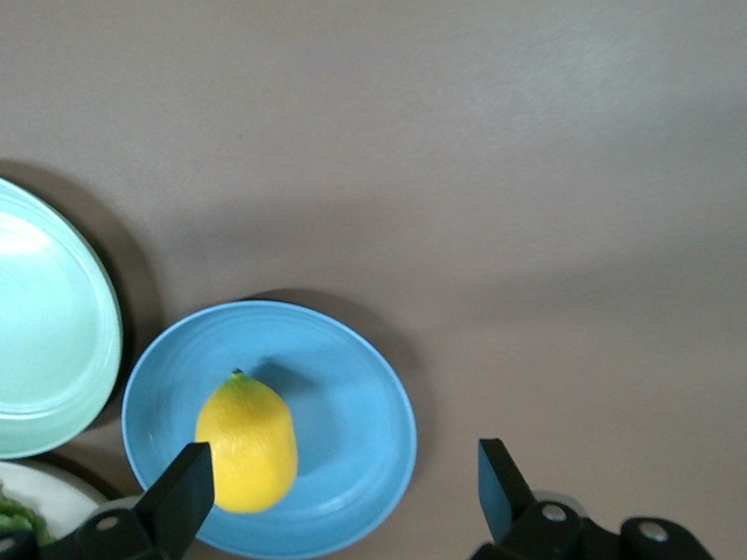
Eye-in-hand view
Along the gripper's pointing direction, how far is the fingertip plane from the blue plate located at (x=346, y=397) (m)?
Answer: 0.143
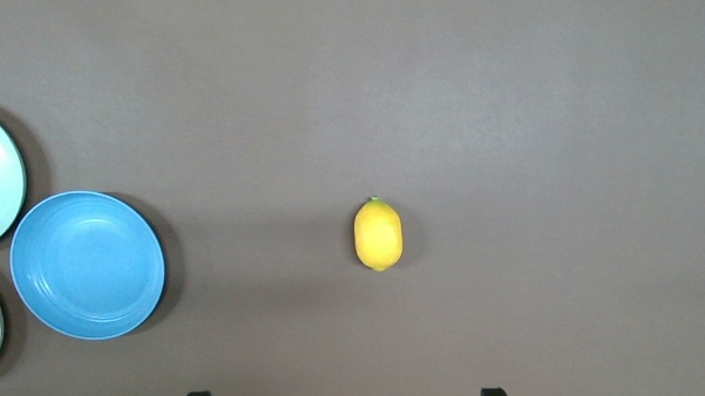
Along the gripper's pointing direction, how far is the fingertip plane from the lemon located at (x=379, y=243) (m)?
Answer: 0.385
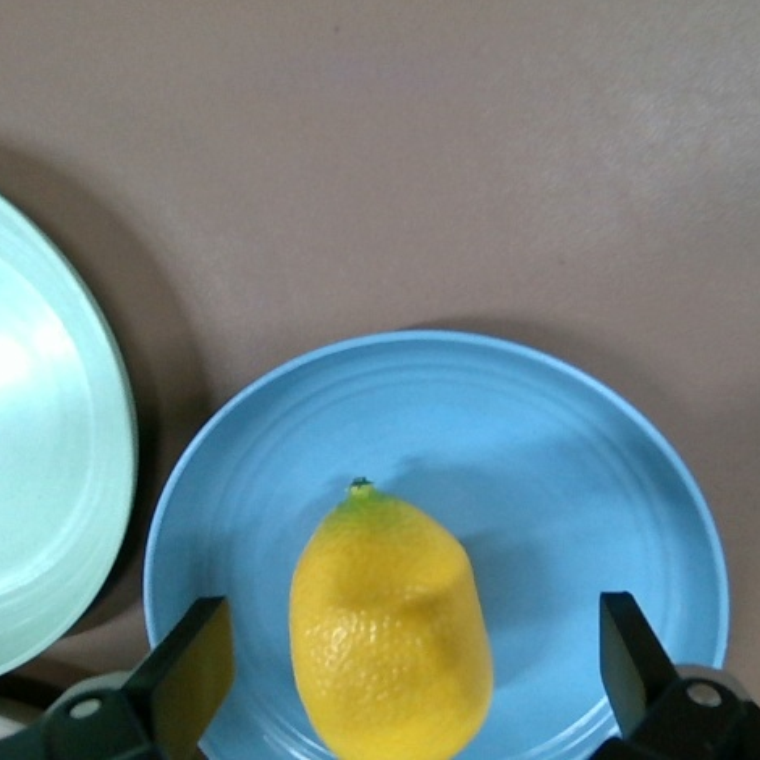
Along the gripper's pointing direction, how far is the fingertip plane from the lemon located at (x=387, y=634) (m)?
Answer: 0.009
